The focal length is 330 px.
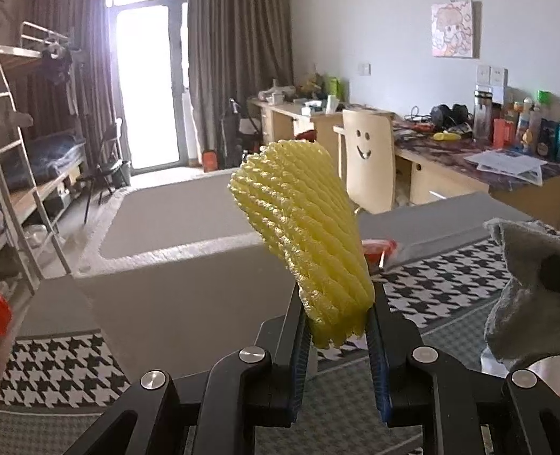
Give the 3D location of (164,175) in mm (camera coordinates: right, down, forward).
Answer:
(-1276, -538, 3392)

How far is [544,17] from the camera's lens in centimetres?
74.0

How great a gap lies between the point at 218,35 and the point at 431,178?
3.117 metres

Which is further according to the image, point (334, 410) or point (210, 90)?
point (210, 90)

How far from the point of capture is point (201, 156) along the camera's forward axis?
10.814ft

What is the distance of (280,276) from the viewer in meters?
0.224

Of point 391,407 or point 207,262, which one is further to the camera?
point 207,262

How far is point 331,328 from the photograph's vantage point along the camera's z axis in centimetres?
9.0

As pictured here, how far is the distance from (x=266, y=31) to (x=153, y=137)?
173.7cm

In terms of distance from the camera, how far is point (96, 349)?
32.7 centimetres

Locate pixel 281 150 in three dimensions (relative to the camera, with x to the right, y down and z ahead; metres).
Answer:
(0.000, -0.036, 0.152)

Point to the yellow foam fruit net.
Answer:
[300, 241]

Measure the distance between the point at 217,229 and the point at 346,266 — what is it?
10.80 inches

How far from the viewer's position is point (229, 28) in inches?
121.71

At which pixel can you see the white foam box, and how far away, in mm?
(175, 263), 198 mm

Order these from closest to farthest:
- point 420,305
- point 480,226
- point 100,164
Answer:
point 420,305 < point 480,226 < point 100,164

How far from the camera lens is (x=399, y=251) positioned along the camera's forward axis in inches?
17.64

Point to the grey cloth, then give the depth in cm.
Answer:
[537, 305], 12.1 cm

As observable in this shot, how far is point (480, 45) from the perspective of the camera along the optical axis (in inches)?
43.38

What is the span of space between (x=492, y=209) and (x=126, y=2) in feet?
12.945

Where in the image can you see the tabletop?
[447, 295]
